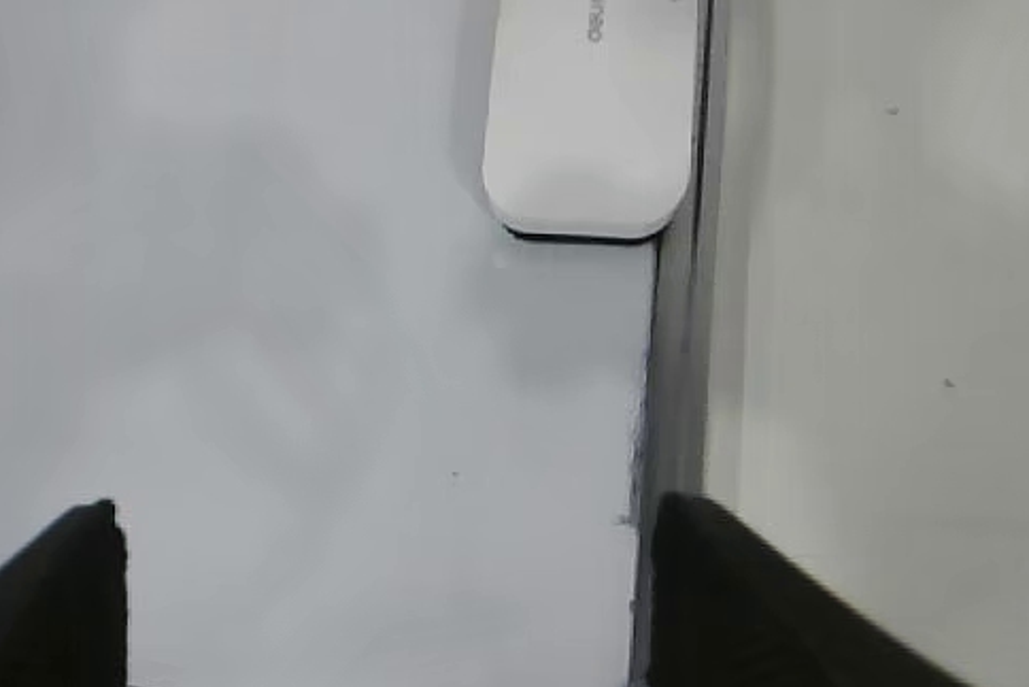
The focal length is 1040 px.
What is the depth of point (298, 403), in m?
0.326
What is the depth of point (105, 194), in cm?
36.1
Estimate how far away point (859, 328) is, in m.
0.324
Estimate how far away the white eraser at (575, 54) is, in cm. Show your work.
Actual span ≈ 6.0 cm
Endpoints: (495, 50), (693, 60)
Apparent span = √((693 − 495)² + (60 − 50)²) = 198 px
Depth = focal length × actual span / apparent span = 1040 × 6.0 / 198 = 31.5 cm
